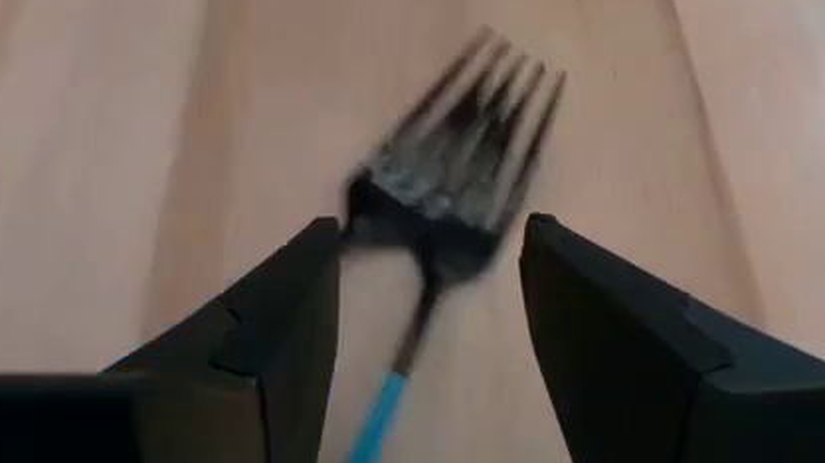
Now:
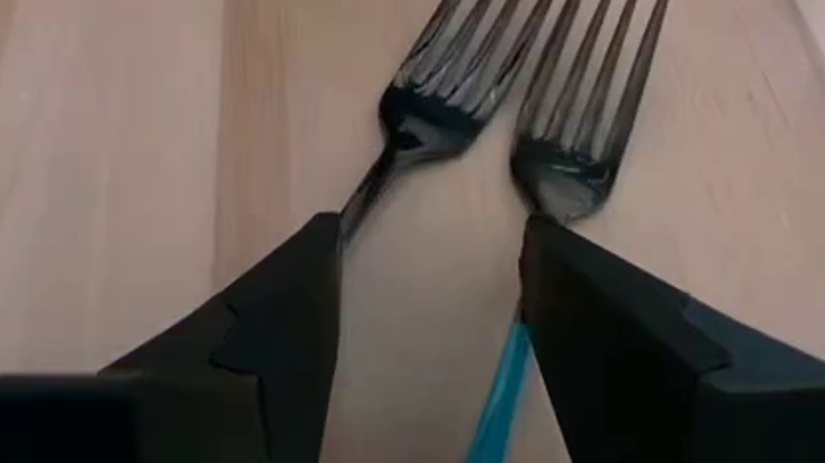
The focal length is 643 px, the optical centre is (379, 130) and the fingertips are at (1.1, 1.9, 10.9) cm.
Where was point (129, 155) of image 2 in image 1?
[89, 183]
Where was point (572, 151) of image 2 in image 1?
[473, 224]
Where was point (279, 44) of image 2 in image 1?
[236, 101]
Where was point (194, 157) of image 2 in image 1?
[145, 193]
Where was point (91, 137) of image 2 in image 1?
[59, 164]
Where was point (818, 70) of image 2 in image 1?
[709, 162]
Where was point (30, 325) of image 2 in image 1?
out of view
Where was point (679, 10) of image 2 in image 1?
[585, 104]
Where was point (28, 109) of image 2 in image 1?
[8, 132]
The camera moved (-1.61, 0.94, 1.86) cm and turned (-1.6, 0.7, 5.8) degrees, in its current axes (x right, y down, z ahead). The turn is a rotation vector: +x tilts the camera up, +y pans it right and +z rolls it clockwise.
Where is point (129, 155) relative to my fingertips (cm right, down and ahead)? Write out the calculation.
Match in image 1: (89, 183)
Lens distortion: small
With the camera's turn undone = (89, 183) rotated by (1.6, -0.7, -5.8) degrees = (86, 195)
Disparity in x = 86 - 129 = -43 px
Pixels from centre = 86 - 379 = -293 px
Depth = (focal length * move right - pixels from centre * move ahead) / disparity = (643 * (-1.61) - (-293) * 1.86) / (-43) = (-1035.23 - (-544.98)) / (-43) = -490.25 / (-43) = 11.4 cm
Right of the camera = (x - centre x) * depth / focal length = (129 - 379) * 11.4 / 643 = -4.4 cm
Down from the camera = (y - centre y) * depth / focal length = (155 - 130) * 11.4 / 643 = 0.4 cm
Offset = (right, down, depth) - fingertips = (-4.4, 0.4, 11.4) - (1.1, 1.9, 10.9) = (-5.5, -1.5, 0.5) cm
Would the fingertips close on that exact spot? no
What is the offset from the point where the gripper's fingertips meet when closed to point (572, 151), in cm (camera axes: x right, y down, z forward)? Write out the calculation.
Match in image 1: (473, 224)
Lens distortion: small
With the camera's turn undone = (473, 224) rotated by (1.6, -0.7, -5.8) degrees = (473, 196)
Disparity in x = 473 - 572 = -99 px
Pixels from centre = 473 - 379 = 94 px
Depth = (focal length * move right - pixels from centre * move ahead) / disparity = (643 * (-1.61) - 94 * 1.86) / (-99) = (-1035.23 - 174.84) / (-99) = -1210.07 / (-99) = 12.2 cm
Right of the camera = (x - centre x) * depth / focal length = (572 - 379) * 12.2 / 643 = 3.7 cm
Down from the camera = (y - centre y) * depth / focal length = (151 - 130) * 12.2 / 643 = 0.4 cm
Offset = (right, down, depth) - fingertips = (3.7, 0.4, 12.2) - (1.1, 1.9, 10.9) = (2.6, -1.5, 1.3) cm
Would the fingertips close on that exact spot? no
